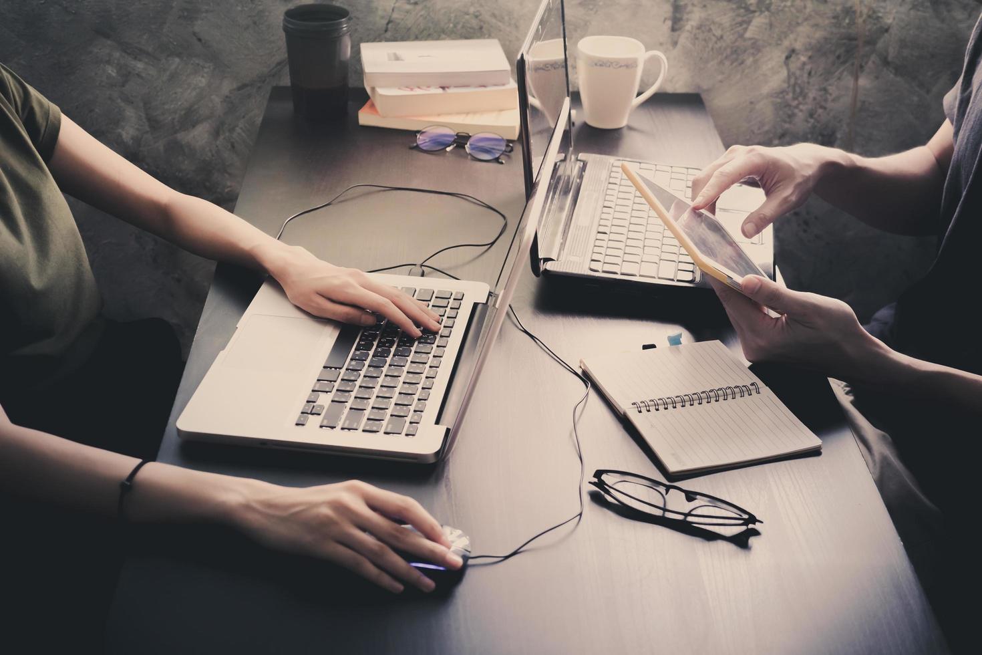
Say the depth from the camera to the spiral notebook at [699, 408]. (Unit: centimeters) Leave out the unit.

95.3

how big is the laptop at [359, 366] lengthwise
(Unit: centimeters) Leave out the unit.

33.2

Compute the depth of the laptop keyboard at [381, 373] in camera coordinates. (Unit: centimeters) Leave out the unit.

96.1

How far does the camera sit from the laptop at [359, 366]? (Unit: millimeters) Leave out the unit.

968

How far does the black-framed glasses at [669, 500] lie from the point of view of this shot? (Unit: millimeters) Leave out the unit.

880

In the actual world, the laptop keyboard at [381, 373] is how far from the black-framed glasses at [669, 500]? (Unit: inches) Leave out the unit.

10.5

